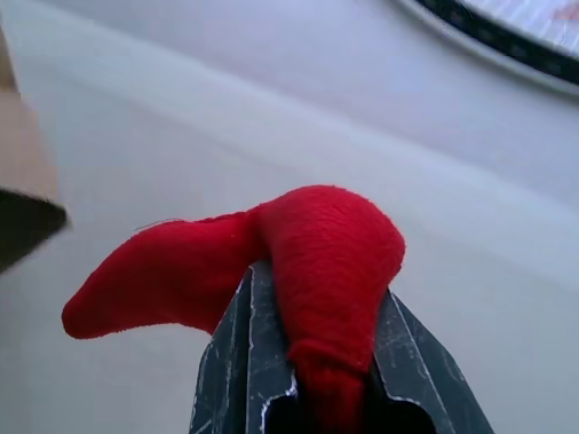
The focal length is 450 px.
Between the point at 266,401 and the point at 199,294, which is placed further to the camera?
the point at 199,294

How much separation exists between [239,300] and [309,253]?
1.4 centimetres

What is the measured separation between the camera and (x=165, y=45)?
0.975 ft

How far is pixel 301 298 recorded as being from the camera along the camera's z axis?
67 mm

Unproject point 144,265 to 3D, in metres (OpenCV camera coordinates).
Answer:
(-0.034, 0.011, 0.105)

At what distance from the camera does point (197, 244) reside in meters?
0.102

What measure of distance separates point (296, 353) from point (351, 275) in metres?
0.015

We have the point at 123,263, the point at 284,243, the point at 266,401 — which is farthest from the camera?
the point at 123,263

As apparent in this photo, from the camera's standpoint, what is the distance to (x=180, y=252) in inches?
4.04

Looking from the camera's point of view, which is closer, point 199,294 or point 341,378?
point 341,378

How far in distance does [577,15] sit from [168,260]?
1.395 ft

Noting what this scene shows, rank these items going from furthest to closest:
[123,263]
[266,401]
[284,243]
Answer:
1. [123,263]
2. [284,243]
3. [266,401]

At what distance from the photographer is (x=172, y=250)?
0.103 m

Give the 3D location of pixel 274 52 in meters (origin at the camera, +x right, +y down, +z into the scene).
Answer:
(-0.011, -0.113, 0.310)

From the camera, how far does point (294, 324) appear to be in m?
0.064

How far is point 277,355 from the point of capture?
6.2 centimetres

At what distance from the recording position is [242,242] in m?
0.097

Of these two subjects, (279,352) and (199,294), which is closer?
(279,352)

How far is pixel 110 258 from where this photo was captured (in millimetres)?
113

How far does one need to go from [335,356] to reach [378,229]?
0.026 m

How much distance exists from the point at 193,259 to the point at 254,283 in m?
0.030

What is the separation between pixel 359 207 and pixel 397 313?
19 millimetres

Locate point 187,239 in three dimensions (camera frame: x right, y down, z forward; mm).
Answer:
(-24, 5, 103)
